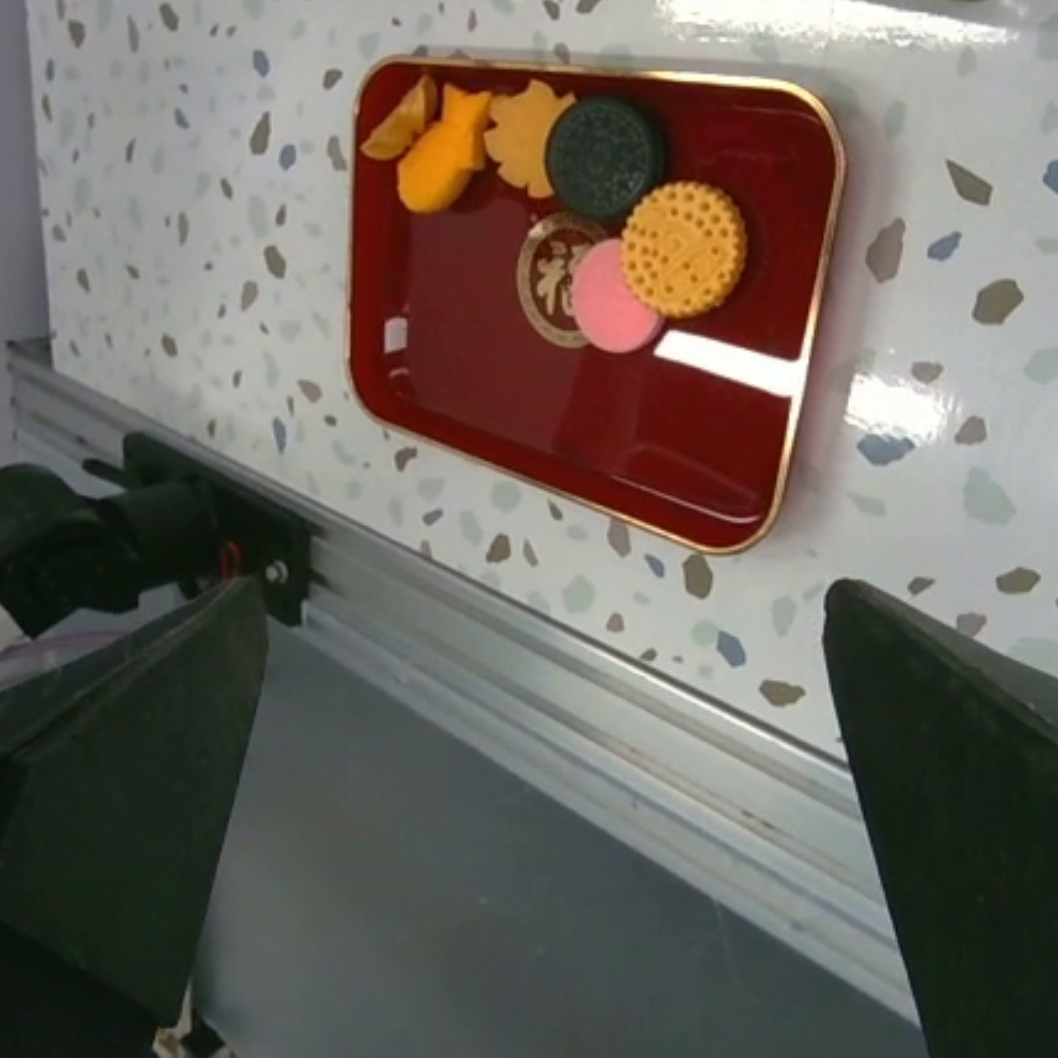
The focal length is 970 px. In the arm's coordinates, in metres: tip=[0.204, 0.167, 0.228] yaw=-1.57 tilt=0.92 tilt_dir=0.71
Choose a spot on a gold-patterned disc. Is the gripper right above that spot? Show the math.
Gold-patterned disc: pixel (553, 277)
Spot straight below the gripper: (990, 419)
Error right in the picture ≈ -0.178 m
Error up in the picture ≈ 0.042 m
Picture right, in the arm's axes = (cos(yaw), sin(yaw)) = (cos(-1.57), sin(-1.57)) = (0.001, -1.000)
Picture up, in the arm's axes = (-sin(yaw), cos(yaw)) = (1.000, 0.001)
Move = error right × picture right + error up × picture up = -0.178 × (0.001, -1.000) + 0.042 × (1.000, 0.001) = (0.042, 0.178) m
Goal = tip + move = (0.204, 0.167) + (0.042, 0.178) = (0.246, 0.345) m
Length of the move = √(0.042² + 0.178²) = 0.183 m
Lined up (within 0.02 m)? 0.183 ≥ 0.02, so no
